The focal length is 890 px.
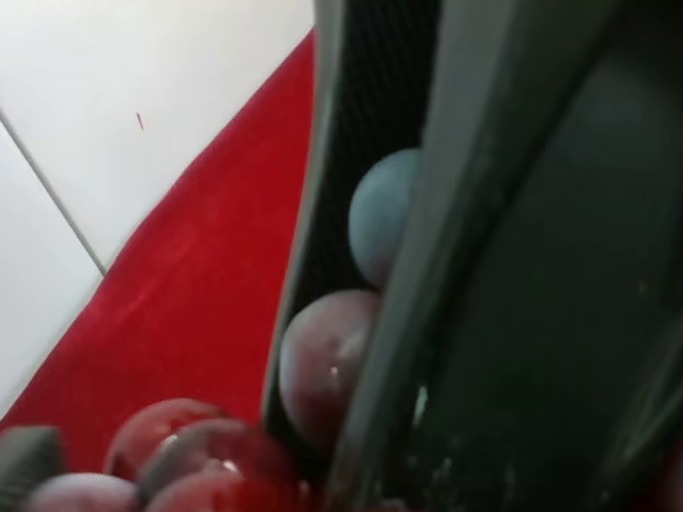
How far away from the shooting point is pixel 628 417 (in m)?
0.095

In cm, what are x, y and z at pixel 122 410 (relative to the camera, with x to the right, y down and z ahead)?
(-11.2, 7.9, 45.7)

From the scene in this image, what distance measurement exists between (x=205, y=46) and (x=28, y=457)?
462 mm

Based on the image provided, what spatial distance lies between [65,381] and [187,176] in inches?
6.00

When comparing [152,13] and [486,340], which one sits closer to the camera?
[486,340]

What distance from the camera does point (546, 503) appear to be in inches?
3.88

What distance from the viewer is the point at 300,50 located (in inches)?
24.68

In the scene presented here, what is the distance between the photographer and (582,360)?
93 mm

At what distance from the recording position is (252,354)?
467 mm

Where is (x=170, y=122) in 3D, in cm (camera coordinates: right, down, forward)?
(-10.3, -8.0, 54.1)

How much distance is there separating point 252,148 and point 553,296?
492mm

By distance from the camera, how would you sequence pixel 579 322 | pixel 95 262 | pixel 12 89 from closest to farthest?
pixel 579 322 < pixel 12 89 < pixel 95 262

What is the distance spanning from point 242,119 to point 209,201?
2.89 inches

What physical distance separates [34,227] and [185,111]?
12.3cm

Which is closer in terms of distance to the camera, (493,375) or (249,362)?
(493,375)

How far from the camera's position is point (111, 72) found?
49.1cm

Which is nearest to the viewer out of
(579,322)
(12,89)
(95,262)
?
(579,322)

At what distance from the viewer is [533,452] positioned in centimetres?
9.7

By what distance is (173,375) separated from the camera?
46.7cm

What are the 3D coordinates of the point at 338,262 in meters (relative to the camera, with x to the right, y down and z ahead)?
(0.000, 0.001, 0.122)

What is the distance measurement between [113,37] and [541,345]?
0.437 metres

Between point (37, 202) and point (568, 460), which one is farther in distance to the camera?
point (37, 202)

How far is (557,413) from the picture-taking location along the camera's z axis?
0.311 ft
